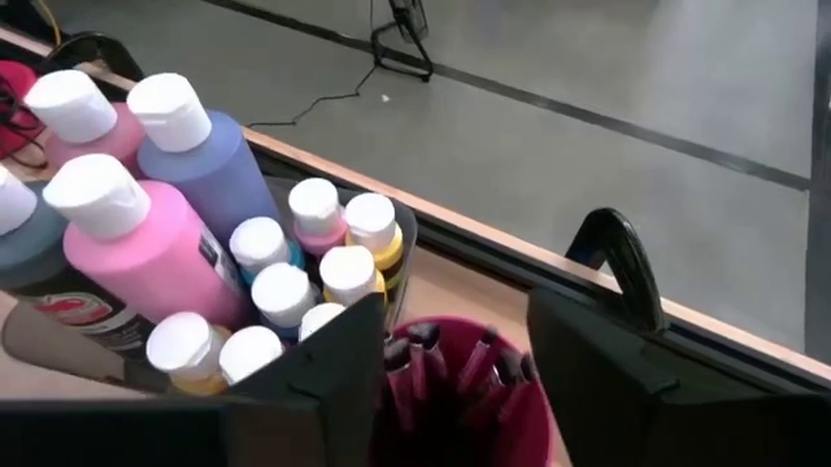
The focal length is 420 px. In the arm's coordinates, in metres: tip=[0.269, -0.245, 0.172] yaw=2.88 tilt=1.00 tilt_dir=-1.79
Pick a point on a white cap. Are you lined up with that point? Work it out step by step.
White cap: at (162, 99)
Where the gripper would land, going straight down: (461, 399)
Error right in the picture ≈ -0.125 m
Error up in the picture ≈ 0.105 m
Picture right, in the arm's axes = (cos(yaw), sin(yaw)) = (cos(2.88), sin(2.88)) = (-0.966, 0.259)
Picture up, in the arm's axes = (-sin(yaw), cos(yaw)) = (-0.259, -0.966)
Move = error right × picture right + error up × picture up = -0.125 × (-0.966, 0.259) + 0.105 × (-0.259, -0.966) = (0.094, -0.134) m
Goal = tip + move = (0.269, -0.245) + (0.094, -0.134) = (0.363, -0.379) m
Length of the move = √(0.094² + (-0.134)²) = 0.164 m
Lined up (within 0.02 m)? 0.164 ≥ 0.02, so no
